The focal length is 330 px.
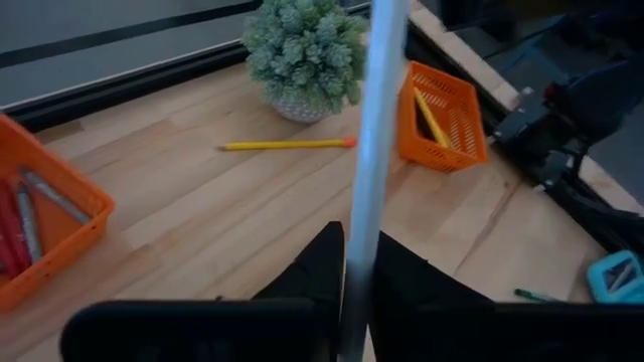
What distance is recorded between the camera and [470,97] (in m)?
0.498

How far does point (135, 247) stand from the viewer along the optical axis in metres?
0.292

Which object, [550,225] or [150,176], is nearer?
[150,176]

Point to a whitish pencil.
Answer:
(371, 120)

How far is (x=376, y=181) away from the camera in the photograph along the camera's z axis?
0.262 ft

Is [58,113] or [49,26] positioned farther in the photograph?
[49,26]

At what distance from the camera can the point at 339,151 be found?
0.427 metres

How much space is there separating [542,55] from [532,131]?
8.957ft

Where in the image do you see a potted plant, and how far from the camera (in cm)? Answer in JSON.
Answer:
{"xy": [306, 50], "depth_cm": 32.6}

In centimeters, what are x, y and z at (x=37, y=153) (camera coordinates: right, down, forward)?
(-22.9, -2.5, 25.8)

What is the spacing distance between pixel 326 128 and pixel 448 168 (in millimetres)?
181

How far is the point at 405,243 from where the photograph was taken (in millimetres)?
391

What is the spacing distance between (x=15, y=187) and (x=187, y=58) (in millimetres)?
218

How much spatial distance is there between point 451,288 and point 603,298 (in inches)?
20.86

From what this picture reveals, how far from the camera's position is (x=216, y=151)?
36.7 centimetres

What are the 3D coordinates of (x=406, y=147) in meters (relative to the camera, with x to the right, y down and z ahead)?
(0.111, -0.049, 0.440)

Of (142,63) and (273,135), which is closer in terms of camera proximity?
(273,135)

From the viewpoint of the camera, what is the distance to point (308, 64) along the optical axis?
1.090 ft

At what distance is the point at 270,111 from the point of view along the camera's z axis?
420 mm
